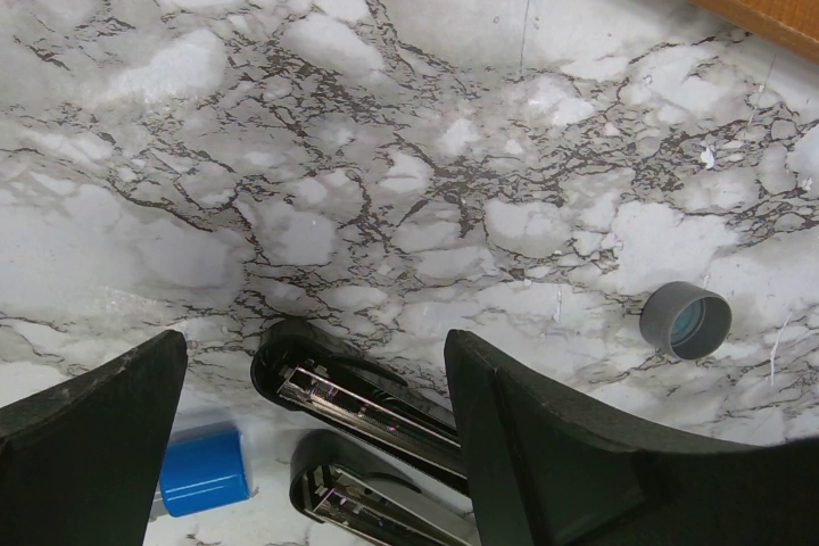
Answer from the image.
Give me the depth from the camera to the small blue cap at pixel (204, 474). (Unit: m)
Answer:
Approximately 0.184 m
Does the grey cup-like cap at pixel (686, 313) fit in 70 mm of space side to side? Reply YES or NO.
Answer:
YES
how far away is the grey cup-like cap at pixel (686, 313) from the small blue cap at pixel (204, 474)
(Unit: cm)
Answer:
Approximately 22.2 cm
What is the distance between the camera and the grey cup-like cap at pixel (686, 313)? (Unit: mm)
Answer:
Approximately 224 mm
